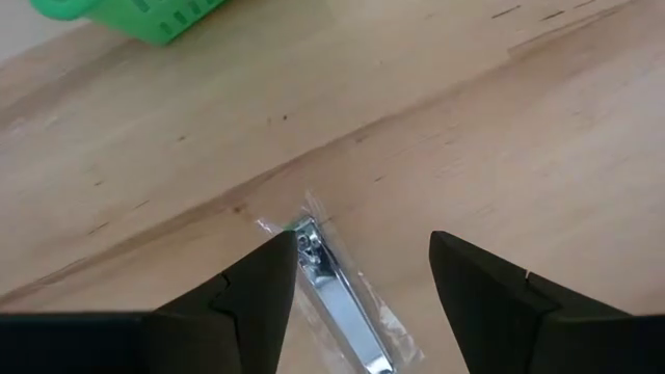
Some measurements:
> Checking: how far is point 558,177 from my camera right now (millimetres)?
About 154 mm.
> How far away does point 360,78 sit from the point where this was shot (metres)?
About 0.150 m.
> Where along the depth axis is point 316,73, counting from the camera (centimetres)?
About 14.9 cm.
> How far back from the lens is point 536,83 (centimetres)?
About 15.3 cm.
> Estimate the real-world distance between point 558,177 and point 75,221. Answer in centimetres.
About 21.7 cm.
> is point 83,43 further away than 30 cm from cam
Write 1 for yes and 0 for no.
0
